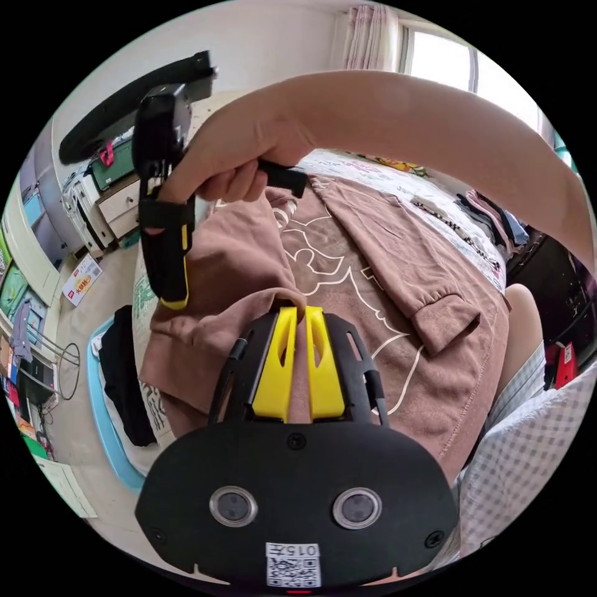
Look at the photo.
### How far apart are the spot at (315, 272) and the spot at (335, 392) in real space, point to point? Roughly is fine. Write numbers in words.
eighteen centimetres

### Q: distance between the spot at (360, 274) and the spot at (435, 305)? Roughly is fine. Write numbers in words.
twelve centimetres

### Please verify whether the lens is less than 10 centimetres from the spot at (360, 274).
no

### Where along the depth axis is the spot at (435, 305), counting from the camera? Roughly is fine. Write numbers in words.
twenty centimetres

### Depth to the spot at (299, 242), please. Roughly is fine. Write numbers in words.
twenty-six centimetres

